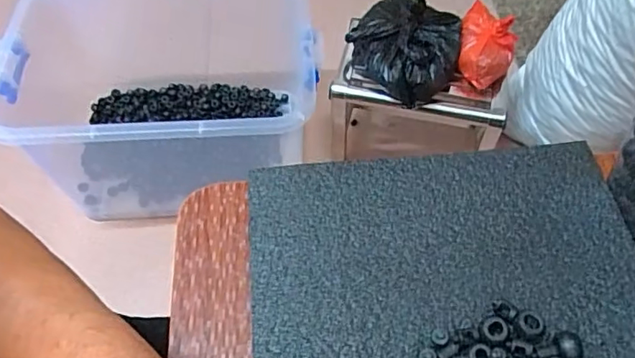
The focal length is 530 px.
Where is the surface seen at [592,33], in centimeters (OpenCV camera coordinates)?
(40.5, -21.5, 75.0)

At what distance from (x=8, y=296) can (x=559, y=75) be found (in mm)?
845

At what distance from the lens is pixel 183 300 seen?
0.33 meters

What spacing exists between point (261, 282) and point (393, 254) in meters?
0.08

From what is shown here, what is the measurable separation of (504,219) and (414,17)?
0.60 m

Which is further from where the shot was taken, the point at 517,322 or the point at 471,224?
the point at 471,224

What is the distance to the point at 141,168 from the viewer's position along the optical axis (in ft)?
3.27

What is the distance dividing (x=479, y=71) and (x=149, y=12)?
621 millimetres

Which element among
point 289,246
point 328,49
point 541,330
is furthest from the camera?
point 328,49

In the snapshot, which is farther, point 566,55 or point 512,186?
point 566,55

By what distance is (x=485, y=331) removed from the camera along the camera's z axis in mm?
295

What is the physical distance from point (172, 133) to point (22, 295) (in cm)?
48.0

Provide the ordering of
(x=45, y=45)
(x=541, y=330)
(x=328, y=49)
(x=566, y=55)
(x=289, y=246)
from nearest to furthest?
(x=541, y=330) → (x=289, y=246) → (x=566, y=55) → (x=45, y=45) → (x=328, y=49)

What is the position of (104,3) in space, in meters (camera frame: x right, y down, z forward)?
(-0.391, -0.326, 1.028)

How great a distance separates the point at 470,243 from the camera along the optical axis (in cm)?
33.9

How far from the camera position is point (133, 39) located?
42.77 inches

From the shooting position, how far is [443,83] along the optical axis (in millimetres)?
842

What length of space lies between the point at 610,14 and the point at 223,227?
0.62 metres

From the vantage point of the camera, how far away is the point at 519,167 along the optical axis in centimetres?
37.1

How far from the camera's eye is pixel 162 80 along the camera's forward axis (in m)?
1.16

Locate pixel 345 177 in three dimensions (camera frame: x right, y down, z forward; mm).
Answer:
(20, -1, 368)

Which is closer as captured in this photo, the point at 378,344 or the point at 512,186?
the point at 378,344

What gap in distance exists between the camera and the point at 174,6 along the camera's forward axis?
1017mm
